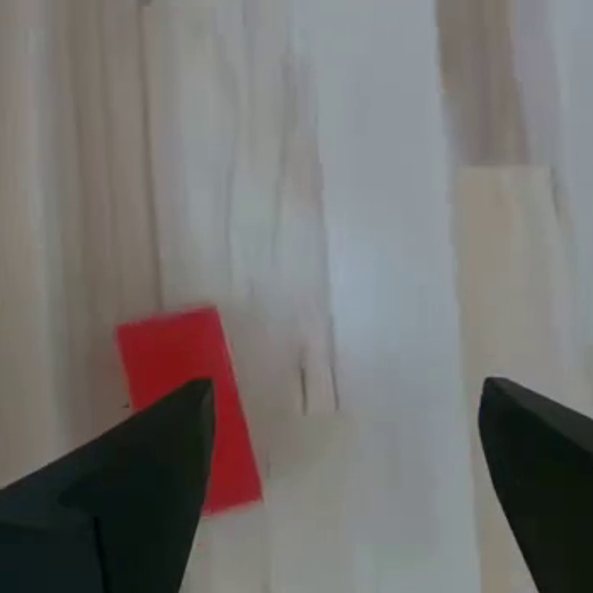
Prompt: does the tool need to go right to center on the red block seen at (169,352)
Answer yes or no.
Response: no

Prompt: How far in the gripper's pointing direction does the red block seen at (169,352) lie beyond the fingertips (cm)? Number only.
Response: 4.8

